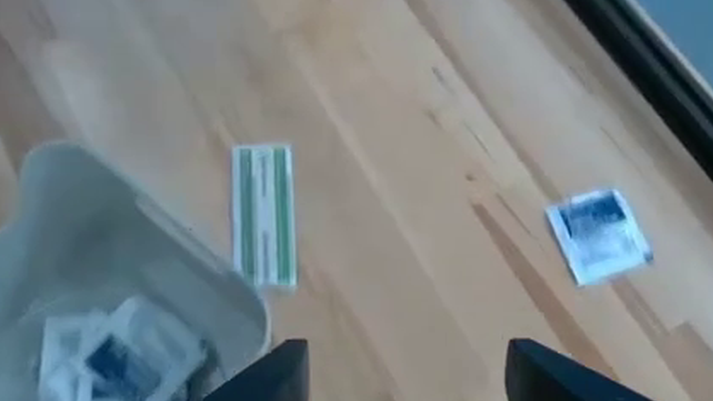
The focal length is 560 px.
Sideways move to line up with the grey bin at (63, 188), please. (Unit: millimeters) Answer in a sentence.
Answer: Lining my fingers up with the grey bin at (63, 188) takes a sideways move of 151 millimeters left.
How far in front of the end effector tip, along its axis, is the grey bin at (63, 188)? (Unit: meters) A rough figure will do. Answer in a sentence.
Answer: The fingertips would draw even with the grey bin at (63, 188) after a forward move of 0.16 meters.
